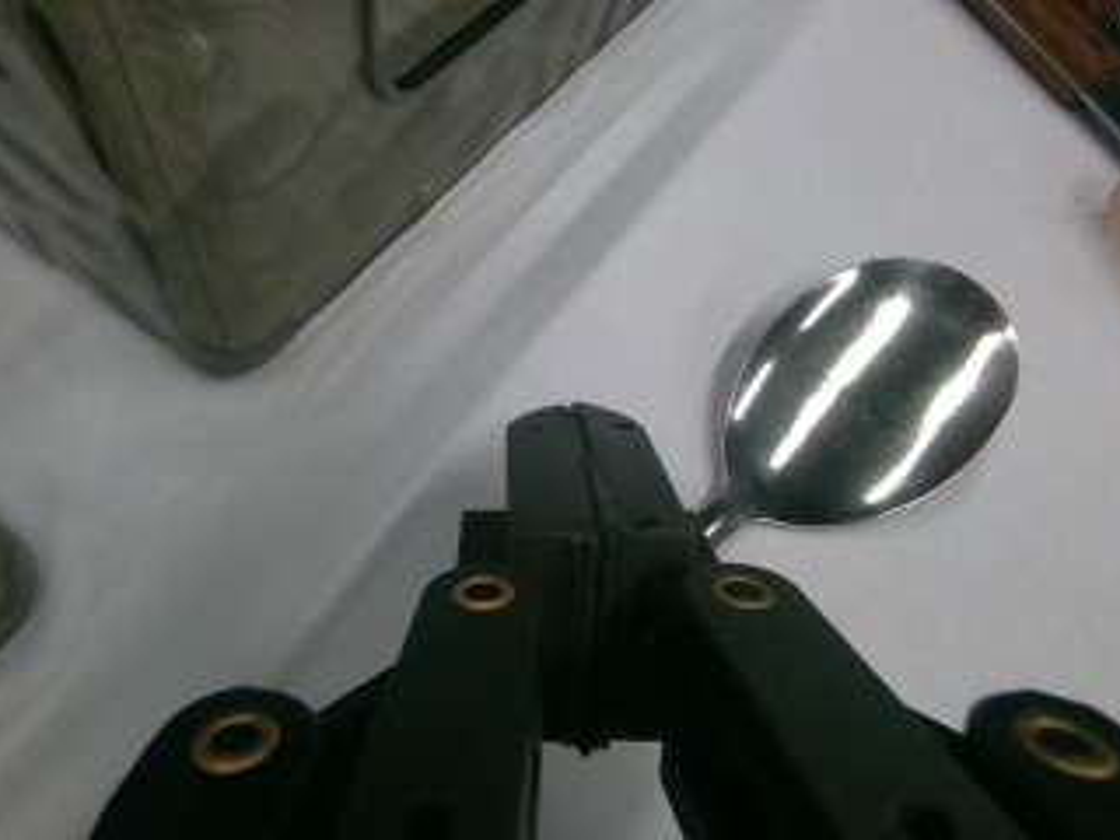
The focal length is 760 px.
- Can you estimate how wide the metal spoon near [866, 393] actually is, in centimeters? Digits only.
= 4.3
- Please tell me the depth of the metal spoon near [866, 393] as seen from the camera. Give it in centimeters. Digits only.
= 11.4
